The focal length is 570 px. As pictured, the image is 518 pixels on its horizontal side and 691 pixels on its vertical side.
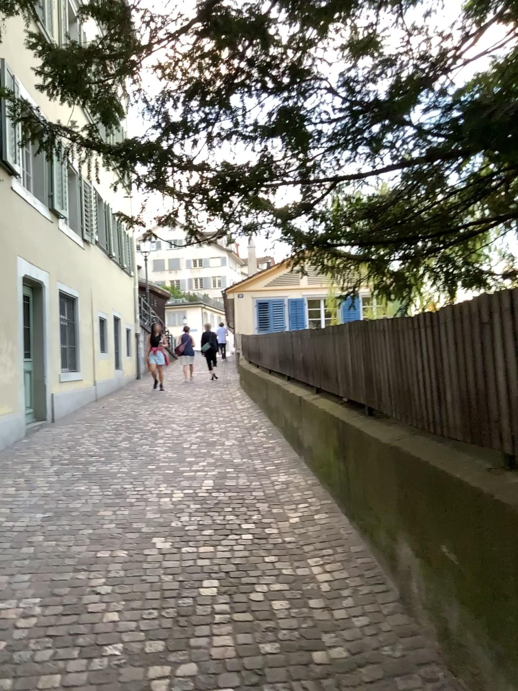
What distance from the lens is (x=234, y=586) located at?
125 inches

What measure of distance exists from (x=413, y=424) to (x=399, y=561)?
0.69 m

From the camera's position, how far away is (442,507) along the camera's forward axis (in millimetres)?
2309

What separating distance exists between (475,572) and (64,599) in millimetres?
2100

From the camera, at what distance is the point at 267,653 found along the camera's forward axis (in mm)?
2506

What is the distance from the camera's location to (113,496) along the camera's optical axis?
472 centimetres

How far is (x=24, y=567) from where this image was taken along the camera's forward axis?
134 inches

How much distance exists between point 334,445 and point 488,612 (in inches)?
95.6

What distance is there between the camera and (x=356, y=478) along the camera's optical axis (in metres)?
3.72

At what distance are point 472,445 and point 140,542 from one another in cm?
237

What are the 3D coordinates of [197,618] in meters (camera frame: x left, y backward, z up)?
(0.30, -2.81, -1.37)

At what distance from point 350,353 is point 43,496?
274 cm

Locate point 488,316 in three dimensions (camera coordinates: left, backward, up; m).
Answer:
(-0.87, -2.16, 0.08)

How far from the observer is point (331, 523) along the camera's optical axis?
13.1 feet

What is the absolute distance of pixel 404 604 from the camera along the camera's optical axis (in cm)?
276

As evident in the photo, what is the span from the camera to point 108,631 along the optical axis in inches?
106

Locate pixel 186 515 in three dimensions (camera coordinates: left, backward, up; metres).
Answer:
(0.54, -4.29, -1.33)
